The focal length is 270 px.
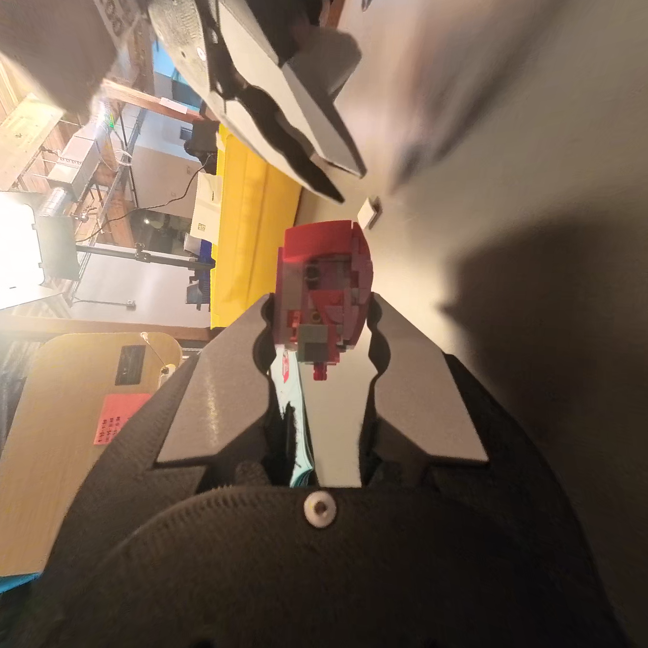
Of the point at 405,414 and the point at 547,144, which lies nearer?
the point at 405,414

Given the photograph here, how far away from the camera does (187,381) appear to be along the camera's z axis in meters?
0.082

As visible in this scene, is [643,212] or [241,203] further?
[241,203]

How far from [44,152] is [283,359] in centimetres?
585.9

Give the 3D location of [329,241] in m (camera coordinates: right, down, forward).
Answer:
(0.003, -0.038, 0.123)

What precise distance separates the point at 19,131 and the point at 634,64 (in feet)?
19.176

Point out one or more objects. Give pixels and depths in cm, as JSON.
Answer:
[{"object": "yellow bin", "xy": [252, 227], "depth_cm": 37.7}, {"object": "grey table", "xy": [456, 140], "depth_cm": 13.5}]

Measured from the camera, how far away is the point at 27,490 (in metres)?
0.399

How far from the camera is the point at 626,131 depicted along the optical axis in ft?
0.255

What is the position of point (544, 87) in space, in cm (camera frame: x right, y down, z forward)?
(8.1, -8.7, 9.9)

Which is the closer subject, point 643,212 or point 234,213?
point 643,212

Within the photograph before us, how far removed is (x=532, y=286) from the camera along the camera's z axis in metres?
0.097

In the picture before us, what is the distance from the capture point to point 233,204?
34.7 centimetres

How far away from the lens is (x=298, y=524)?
48 mm

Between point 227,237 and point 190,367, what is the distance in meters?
0.325

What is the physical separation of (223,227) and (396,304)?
0.286 metres

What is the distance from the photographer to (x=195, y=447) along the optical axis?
6.4 centimetres

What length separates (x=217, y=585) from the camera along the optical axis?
0.136ft
